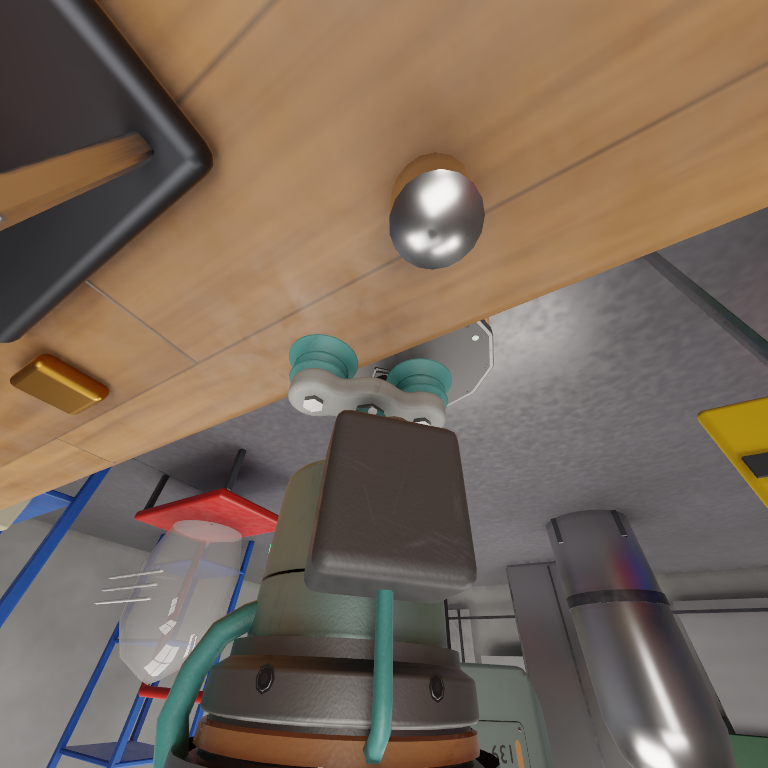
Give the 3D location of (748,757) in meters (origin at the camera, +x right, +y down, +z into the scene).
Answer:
(3.129, 3.207, 2.709)

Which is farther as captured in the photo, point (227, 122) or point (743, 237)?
point (743, 237)

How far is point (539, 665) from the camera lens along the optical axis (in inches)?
123.78

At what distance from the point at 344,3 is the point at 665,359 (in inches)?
69.28

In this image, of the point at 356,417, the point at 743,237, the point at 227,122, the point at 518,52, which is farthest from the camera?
the point at 743,237

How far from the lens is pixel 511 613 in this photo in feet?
14.154

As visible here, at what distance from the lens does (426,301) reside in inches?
9.82

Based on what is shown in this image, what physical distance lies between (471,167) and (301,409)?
0.553 ft

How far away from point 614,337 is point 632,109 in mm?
1410

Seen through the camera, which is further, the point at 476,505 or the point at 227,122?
the point at 476,505

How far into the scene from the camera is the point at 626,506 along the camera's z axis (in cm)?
248.5

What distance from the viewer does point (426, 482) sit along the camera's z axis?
69mm

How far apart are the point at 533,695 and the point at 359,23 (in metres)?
0.760

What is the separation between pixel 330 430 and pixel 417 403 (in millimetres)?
1798

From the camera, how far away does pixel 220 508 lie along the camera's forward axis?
1951 mm

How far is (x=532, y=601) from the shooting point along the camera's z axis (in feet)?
11.404

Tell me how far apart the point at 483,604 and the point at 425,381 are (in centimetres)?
559.5

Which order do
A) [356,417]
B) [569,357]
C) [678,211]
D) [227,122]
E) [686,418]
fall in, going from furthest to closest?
1. [686,418]
2. [569,357]
3. [678,211]
4. [227,122]
5. [356,417]

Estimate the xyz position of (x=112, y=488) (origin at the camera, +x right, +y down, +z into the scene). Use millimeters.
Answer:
(-2264, 872, 2631)

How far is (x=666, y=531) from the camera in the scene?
283.2cm

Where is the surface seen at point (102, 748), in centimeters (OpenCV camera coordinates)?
(-218.6, 283.1, 245.0)

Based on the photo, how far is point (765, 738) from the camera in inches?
107.20

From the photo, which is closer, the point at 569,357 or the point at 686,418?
the point at 569,357
